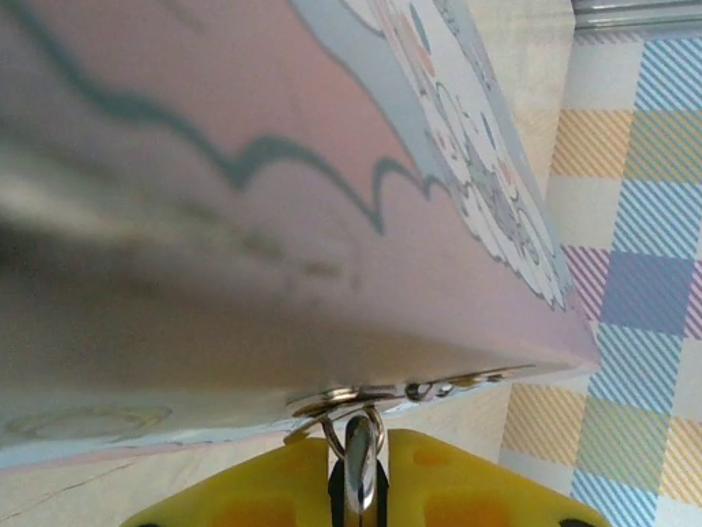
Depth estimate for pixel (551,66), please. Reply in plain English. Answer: Roughly 56.6 cm from the viewpoint.
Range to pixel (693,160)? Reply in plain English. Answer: Approximately 61.4 cm.
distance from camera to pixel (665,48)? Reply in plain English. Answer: Around 64.4 cm.
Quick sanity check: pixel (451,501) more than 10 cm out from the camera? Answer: No
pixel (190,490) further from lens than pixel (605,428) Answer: No
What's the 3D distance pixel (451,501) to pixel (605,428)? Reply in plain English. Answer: I get 63.9 cm.
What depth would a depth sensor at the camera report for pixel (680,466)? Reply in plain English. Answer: Roughly 57.9 cm.
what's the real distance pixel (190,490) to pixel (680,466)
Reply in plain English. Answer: Estimated: 66.4 cm.
